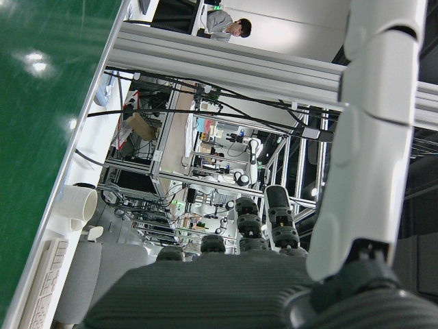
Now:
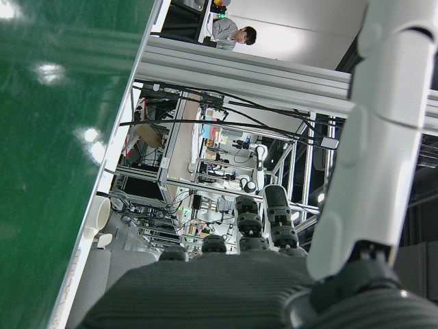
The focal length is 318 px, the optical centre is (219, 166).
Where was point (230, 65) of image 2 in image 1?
[212, 54]
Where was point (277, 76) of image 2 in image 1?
[259, 66]
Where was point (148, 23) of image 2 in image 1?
[120, 9]
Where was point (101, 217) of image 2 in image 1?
[88, 209]
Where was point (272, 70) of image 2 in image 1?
[253, 59]
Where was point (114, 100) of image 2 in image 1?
[81, 86]
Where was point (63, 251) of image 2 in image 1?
[25, 238]
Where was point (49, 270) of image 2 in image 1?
[7, 257]
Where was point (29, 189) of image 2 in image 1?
out of view
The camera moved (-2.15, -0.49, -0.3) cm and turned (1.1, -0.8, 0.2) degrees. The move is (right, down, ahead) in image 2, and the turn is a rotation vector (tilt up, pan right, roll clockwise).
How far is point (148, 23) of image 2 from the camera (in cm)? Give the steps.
In image 1: (120, 9)
Lens distortion: small
With the camera's turn undone = (120, 9) rotated by (-1.1, 0.8, -0.2) degrees = (125, 17)
Parallax in x = 125 − 148 = -23 px
Pixels from centre = 125 − 219 = -94 px
Depth = (focal length × move right − pixels from centre × move ahead) ÷ parallax = (318 × (-2.15) − (-94) × (-0.3)) ÷ (-23) = (-683.7 − 28.2) ÷ (-23) = -711.9 ÷ (-23) = 31.0 cm
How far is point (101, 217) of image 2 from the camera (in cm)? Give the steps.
In image 1: (88, 209)
Lens distortion: small
With the camera's turn undone = (88, 209) rotated by (-1.1, 0.8, -0.2) degrees = (93, 215)
Parallax in x = 93 − 101 = -8 px, too small to triangulate
Depth by eye ≈ 85.2 cm
